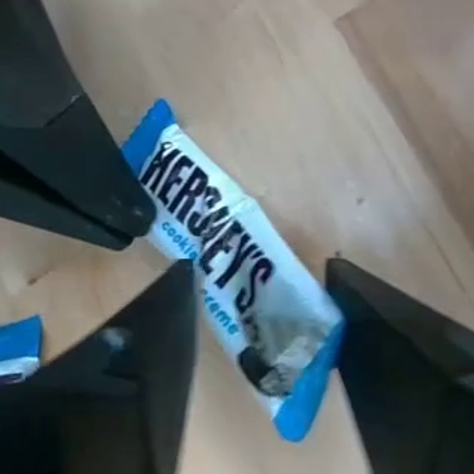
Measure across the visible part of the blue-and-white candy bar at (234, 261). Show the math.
Physical span ≈ 8.3 cm
Edges: (140, 122), (325, 394)
Span in pixels = √((325 - 140)² + (394 - 122)²) = 329 px
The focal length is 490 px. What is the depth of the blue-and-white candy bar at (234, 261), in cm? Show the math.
Depth = focal length × physical span / span in pixels = 490 × 8.3 / 329 = 12.4 cm
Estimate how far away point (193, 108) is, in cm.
13.2
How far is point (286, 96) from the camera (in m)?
0.121
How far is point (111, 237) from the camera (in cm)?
12.2
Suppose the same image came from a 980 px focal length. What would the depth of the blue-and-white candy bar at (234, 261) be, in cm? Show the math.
Depth = focal length × physical span / span in pixels = 980 × 8.3 / 329 = 24.7 cm
